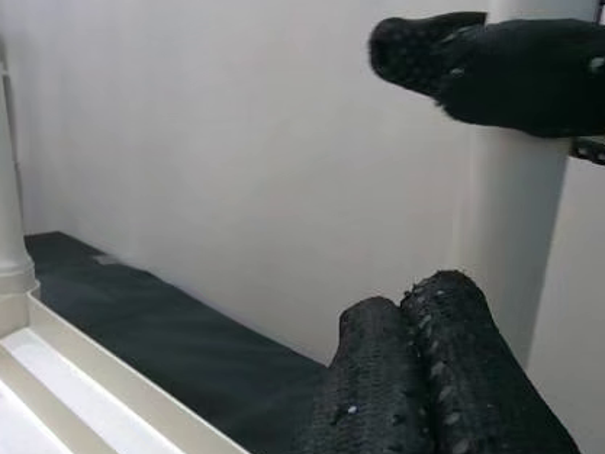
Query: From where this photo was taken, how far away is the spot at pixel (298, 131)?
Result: 67.4 cm
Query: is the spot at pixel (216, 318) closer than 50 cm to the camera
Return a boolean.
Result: false
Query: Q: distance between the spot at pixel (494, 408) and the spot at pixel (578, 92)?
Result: 14.6 cm
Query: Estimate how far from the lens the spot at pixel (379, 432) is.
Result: 5.9 cm
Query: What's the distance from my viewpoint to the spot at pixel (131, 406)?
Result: 45.4 cm
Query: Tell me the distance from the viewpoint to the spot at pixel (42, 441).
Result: 41.4 cm
